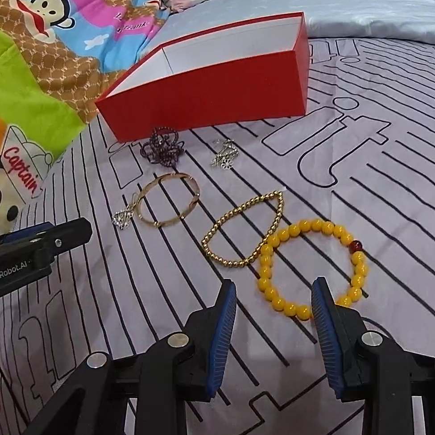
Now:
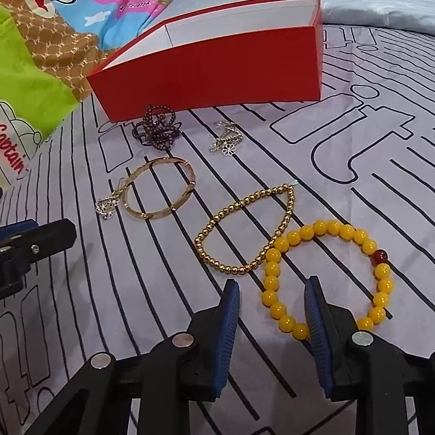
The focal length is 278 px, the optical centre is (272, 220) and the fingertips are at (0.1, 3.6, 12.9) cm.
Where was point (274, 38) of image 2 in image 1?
[261, 62]
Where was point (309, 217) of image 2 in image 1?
[296, 218]
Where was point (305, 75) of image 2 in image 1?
[291, 94]
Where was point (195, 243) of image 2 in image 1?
[201, 244]
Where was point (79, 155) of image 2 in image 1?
[92, 174]
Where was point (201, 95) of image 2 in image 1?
[200, 116]
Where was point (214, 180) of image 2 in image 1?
[215, 191]
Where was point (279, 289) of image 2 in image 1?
[272, 277]
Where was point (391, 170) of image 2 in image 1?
[367, 173]
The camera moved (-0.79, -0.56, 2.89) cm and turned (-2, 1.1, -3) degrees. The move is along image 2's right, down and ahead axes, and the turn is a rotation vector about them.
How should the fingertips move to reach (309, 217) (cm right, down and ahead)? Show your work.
In image 1: (296, 218)
Lens distortion: small
With the camera's turn undone = (296, 218) rotated by (2, -1.1, 3) degrees = (291, 209)
Shift in x = 291 - 309 = -18 px
Pixels from centre = 291 - 272 = 19 px
Depth = (focal length * move right - pixels from centre * move ahead) / shift = (278 * (-0.79) - 19 * 2.89) / (-18) = (-219.62 - 54.91) / (-18) = -274.53 / (-18) = 15.3 cm
Right of the camera = (x - centre x) * depth / focal length = (309 - 272) * 15.3 / 278 = 2.0 cm
Down from the camera = (y - centre y) * depth / focal length = (217 - 220) * 15.3 / 278 = -0.2 cm
Offset = (right, down, depth) - fingertips = (2.0, -0.2, 15.3) - (0.1, 3.6, 12.9) = (1.9, -3.8, 2.4) cm
Between the fingers? no
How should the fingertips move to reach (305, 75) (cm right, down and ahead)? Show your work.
In image 1: (291, 94)
Lens distortion: too large to triangulate
Depth ≈ 19.3 cm
Right of the camera ≈ 2.6 cm
Down from the camera ≈ -11.2 cm
Offset = (right, down, depth) - fingertips = (2.6, -11.2, 19.3) - (0.1, 3.6, 12.9) = (2.5, -14.8, 6.4) cm
Between the fingers? no
